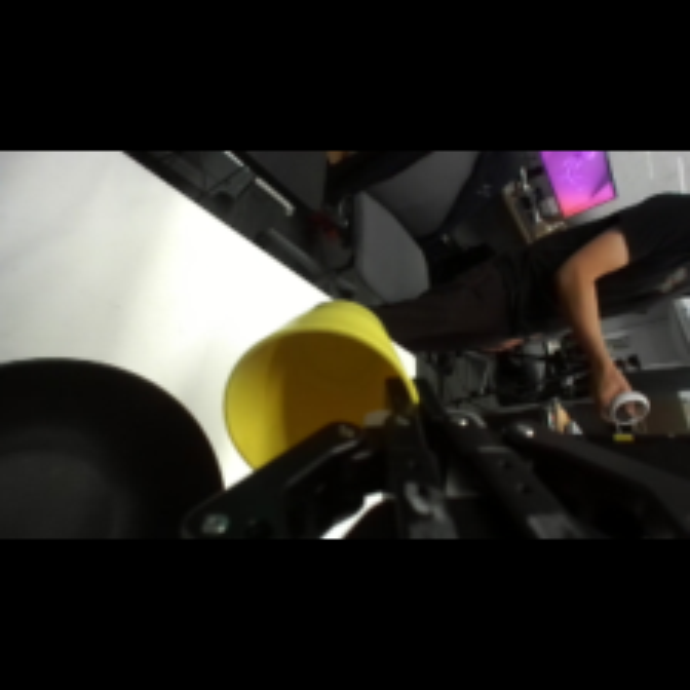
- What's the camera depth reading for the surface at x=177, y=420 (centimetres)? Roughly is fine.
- 22 cm
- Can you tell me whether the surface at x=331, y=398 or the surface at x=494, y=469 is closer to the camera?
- the surface at x=494, y=469
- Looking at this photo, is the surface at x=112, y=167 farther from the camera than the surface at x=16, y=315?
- yes
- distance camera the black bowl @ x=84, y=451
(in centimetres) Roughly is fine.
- 23 cm
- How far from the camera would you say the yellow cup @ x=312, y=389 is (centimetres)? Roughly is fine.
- 20 cm
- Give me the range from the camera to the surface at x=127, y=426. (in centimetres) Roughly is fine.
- 23 cm
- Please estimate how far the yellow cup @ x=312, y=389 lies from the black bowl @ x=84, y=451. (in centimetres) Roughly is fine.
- 15 cm
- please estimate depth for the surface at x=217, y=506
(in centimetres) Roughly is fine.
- 8 cm
